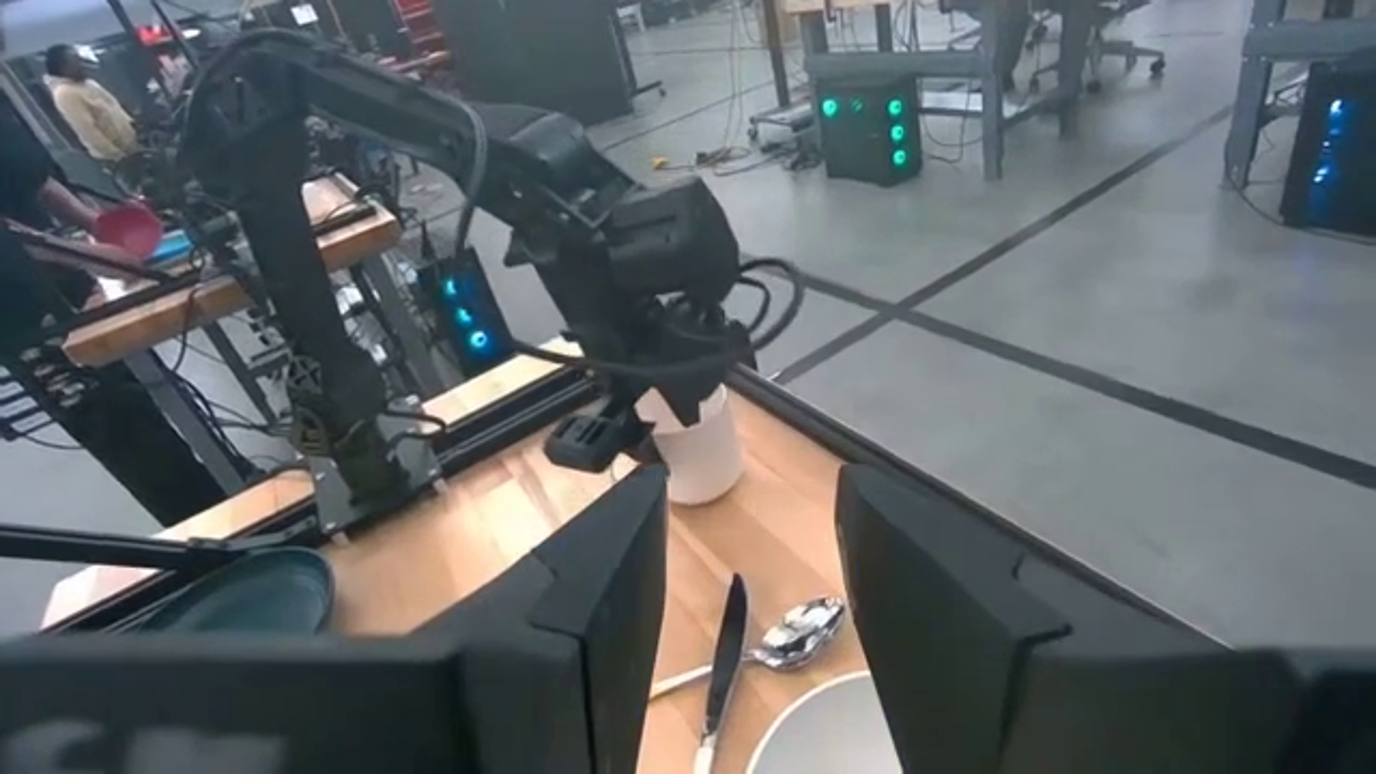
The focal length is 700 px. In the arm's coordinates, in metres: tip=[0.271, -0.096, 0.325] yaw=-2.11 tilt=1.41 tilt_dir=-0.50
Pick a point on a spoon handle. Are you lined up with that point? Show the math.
Spoon handle: pixel (671, 684)
Spot straight below the gripper: below the picture
Gap right in the picture ≈ -0.107 m
Gap up in the picture ≈ 0.219 m
Picture right, in the arm's axes = (cos(yaw), sin(yaw)) = (cos(-2.11), sin(-2.11)) = (-0.513, -0.858)
Picture up, in the arm's axes = (-sin(yaw), cos(yaw)) = (0.858, -0.513)
Move = gap right · picture right + gap up · picture up = -0.107 · (-0.513, -0.858) + 0.219 · (0.858, -0.513) = (0.243, -0.021) m
Target = tip + move = (0.271, -0.096) + (0.243, -0.021) = (0.514, -0.117) m
Length of the move = √(0.243² + (-0.021)²) = 0.244 m
Lined up (within 0.02 m)? 0.244 ≥ 0.02, so no
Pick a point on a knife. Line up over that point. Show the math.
Knife: pixel (738, 605)
Spot straight below the gripper: below the picture
Gap right in the picture ≈ -0.055 m
Gap up in the picture ≈ 0.269 m
Picture right, in the arm's axes = (cos(yaw), sin(yaw)) = (cos(-2.11), sin(-2.11)) = (-0.513, -0.858)
Picture up, in the arm's axes = (-sin(yaw), cos(yaw)) = (0.858, -0.513)
Move = gap right · picture right + gap up · picture up = -0.055 · (-0.513, -0.858) + 0.269 · (0.858, -0.513) = (0.259, -0.091) m
Target = tip + move = (0.271, -0.096) + (0.259, -0.091) = (0.530, -0.187) m
Length of the move = √(0.259² + (-0.091)²) = 0.275 m
Lined up already (within 0.02 m)? 0.275 ≥ 0.02, so no
